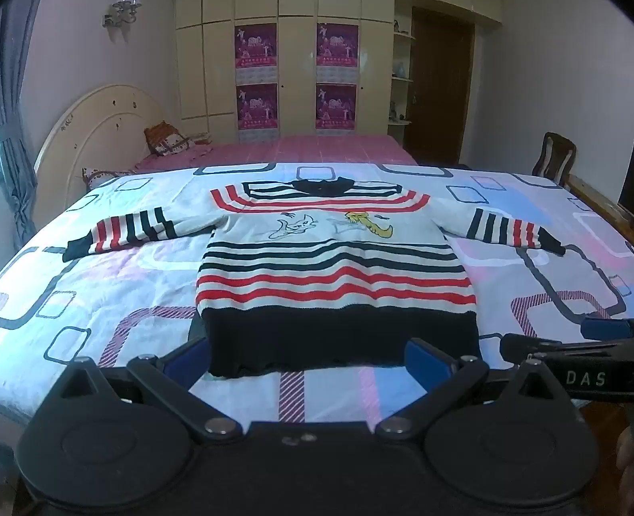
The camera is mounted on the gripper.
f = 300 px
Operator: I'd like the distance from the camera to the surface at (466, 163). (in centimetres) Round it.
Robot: I'd estimate 342 cm.
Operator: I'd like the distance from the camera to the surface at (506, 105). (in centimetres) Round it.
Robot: I'd estimate 243 cm.
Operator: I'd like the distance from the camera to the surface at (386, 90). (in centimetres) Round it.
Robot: I'd estimate 262 cm.
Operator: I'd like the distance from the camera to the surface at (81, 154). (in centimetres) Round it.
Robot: I'd estimate 111 cm.
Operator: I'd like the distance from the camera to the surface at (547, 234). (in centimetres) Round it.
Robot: I'd estimate 57 cm.
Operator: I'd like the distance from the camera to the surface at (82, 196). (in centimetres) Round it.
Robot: I'd estimate 115 cm.
